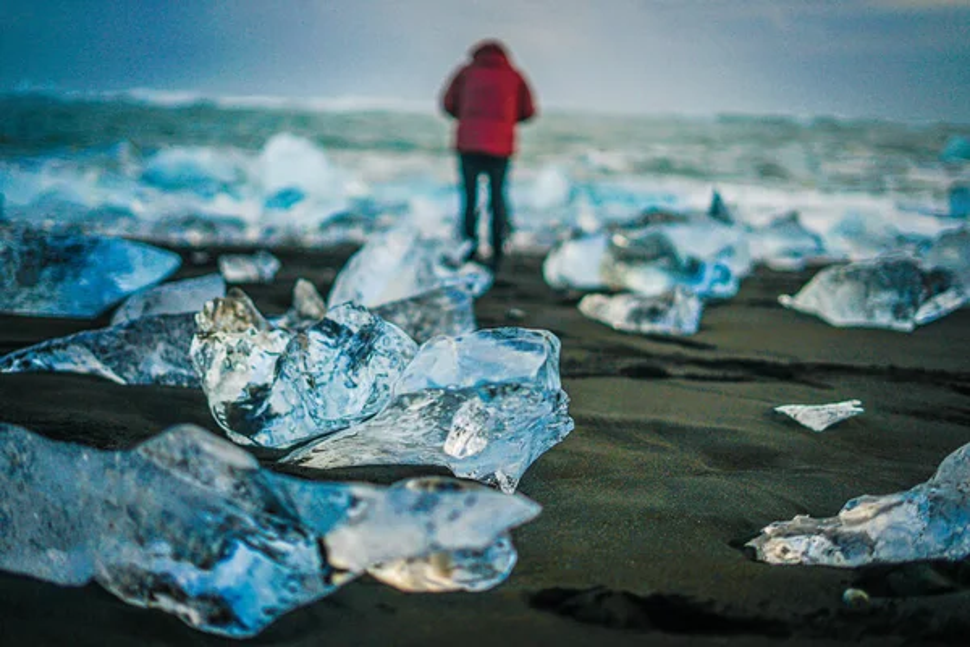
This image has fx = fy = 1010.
Please give distance of the small ice fragment at <647, 312> from the spot at <361, 332>. Tell me briefly.
Around 1.76 m, point to point.
How far does the small ice fragment at <647, 312> lie from the point of view of this shot? Tell me briefly.
Estimated at 4.76 m.
Which is the closer of the two, the spot at <361, 332> or the spot at <490, 156>? Tell me briefly.
That's the spot at <361, 332>.
Determine the distance from the spot at <490, 156> to the spot at <442, 371>. Tell me briefly.
The distance is about 4.02 m.
please estimate depth for the spot at <442, 371>
Tell me briefly.
Close to 3.32 m.
